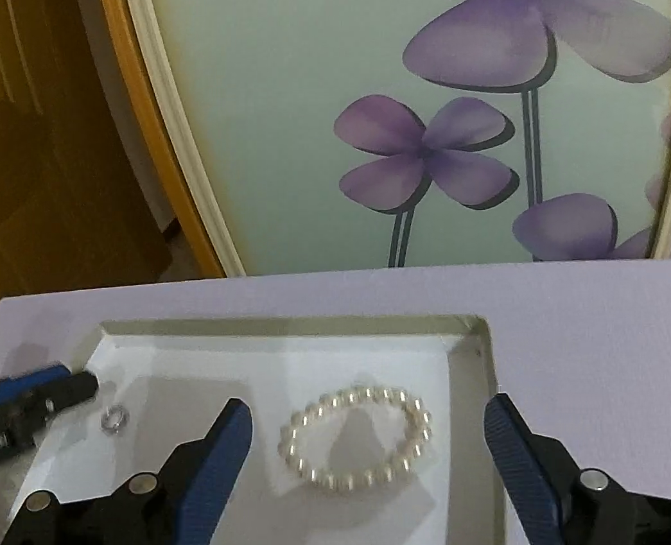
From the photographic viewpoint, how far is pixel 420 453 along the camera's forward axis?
0.578ft

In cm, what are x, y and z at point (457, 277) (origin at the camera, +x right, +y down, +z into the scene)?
(8.8, 0.3, 27.7)

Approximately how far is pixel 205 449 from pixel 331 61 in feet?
1.774

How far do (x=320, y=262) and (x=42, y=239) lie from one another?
46.34 inches

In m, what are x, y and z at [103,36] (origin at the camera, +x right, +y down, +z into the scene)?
(-1.153, -1.165, 1.433)

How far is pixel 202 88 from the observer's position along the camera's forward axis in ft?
1.836

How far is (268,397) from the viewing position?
0.225m

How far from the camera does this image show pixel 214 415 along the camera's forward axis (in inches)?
8.76

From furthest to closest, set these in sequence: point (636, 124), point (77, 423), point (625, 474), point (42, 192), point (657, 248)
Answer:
point (42, 192) > point (657, 248) > point (636, 124) > point (77, 423) > point (625, 474)

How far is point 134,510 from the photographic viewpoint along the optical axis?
6.3 centimetres

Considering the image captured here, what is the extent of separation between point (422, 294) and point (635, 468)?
0.179 m

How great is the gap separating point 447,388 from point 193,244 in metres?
0.629

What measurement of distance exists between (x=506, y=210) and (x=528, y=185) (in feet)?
0.188

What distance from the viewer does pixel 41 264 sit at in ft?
3.885

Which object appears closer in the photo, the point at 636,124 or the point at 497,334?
the point at 497,334

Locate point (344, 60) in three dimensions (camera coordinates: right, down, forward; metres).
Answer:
(0.007, -0.299, 0.500)

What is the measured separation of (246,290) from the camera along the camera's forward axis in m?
0.323

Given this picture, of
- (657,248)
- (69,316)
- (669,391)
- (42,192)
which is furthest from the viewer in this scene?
(42,192)

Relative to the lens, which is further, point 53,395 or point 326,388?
point 326,388

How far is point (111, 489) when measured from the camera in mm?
189

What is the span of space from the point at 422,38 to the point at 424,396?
0.468m

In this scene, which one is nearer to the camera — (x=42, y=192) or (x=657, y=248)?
(x=657, y=248)

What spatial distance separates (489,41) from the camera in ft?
1.442
